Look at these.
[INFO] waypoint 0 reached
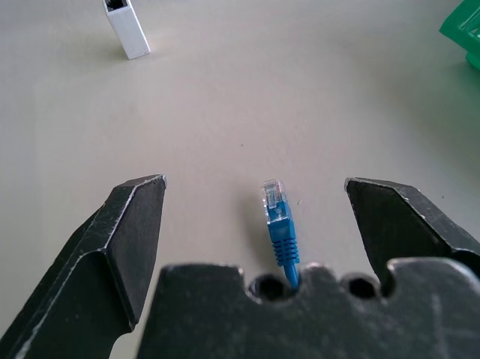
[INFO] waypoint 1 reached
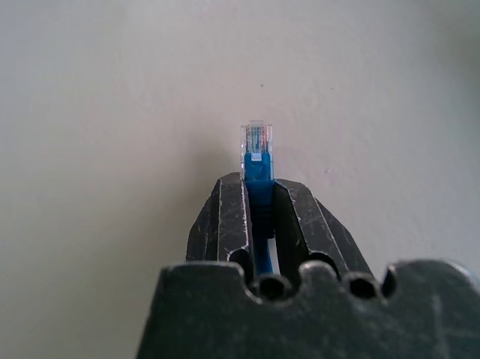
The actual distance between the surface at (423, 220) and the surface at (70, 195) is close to one hundred thirty-two millimetres.
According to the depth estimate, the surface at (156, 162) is one hundred fourteen millimetres from the camera.
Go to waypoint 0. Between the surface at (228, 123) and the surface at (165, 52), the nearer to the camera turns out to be the surface at (228, 123).
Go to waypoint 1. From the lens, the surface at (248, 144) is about one hundred fifteen millimetres away.
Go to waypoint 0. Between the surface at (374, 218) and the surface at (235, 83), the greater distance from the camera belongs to the surface at (235, 83).
